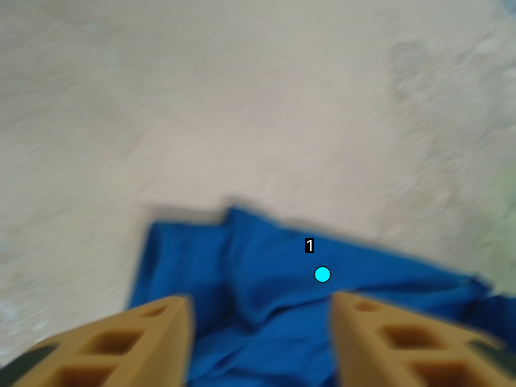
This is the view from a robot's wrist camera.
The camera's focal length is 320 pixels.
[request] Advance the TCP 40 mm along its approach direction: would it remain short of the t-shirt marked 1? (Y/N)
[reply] Y
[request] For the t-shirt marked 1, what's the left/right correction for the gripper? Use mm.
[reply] right by 48
